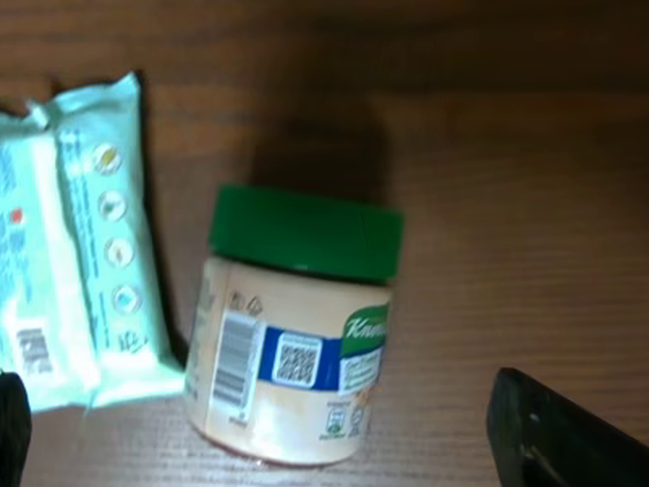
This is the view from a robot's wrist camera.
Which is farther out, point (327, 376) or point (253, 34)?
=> point (253, 34)
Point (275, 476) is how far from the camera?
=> approx. 225mm
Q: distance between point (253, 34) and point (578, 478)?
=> approx. 195mm
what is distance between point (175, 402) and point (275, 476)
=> approx. 53mm
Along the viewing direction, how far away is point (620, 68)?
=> approx. 220mm
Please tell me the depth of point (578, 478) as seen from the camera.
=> approx. 77mm
